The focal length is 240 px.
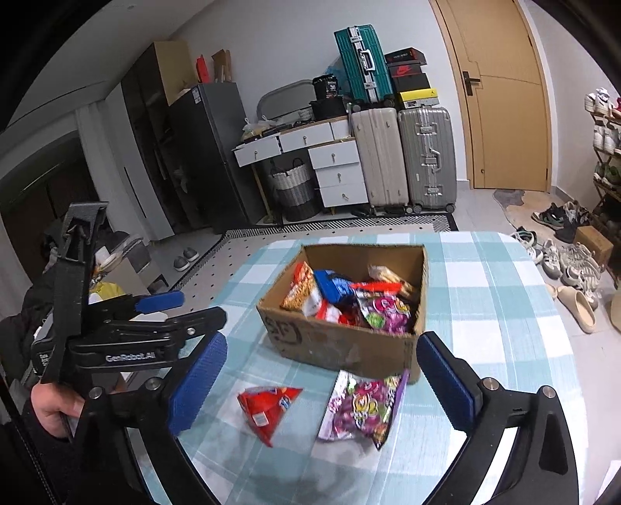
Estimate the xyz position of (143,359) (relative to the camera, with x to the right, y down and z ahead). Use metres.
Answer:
(-0.111, 0.056, 0.109)

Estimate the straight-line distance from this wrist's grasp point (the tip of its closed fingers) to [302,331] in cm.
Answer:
14.2

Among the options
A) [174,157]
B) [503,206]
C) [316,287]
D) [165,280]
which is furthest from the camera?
[174,157]

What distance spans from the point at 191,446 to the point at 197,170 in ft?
7.387

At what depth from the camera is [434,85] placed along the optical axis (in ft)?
4.284

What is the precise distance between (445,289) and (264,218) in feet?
6.628

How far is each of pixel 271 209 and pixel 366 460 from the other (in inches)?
83.30

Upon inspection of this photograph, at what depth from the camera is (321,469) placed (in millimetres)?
192

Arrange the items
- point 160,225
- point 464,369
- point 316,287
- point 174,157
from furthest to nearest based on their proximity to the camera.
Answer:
point 160,225 → point 174,157 → point 316,287 → point 464,369

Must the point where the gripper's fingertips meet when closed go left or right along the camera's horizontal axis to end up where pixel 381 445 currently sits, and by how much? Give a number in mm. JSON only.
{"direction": "right", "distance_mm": 55}

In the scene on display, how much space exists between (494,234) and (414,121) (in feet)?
3.709

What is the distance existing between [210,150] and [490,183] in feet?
8.089

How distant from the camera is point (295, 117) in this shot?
5.438 feet

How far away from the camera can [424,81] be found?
1.098 m

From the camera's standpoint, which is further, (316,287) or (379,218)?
(379,218)

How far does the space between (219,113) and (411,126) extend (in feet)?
5.033

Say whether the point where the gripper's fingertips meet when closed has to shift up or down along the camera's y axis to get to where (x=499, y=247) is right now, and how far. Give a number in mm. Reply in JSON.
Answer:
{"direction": "up", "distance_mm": 84}

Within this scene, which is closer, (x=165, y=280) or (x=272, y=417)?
(x=272, y=417)

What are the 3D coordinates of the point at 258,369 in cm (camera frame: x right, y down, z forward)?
(-9.7, 15.2, 33.1)

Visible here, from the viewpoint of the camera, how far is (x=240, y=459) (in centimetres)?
21.2

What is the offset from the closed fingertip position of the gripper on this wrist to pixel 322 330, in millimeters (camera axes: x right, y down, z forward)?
(-1, 28, 117)

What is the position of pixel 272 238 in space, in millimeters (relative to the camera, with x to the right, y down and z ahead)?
(-383, -235, 1792)

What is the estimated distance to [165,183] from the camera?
2.154 meters

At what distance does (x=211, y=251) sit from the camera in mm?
1949

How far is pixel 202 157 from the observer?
1758 mm

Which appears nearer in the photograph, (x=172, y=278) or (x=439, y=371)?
(x=439, y=371)

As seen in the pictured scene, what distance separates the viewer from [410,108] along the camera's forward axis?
1.203m
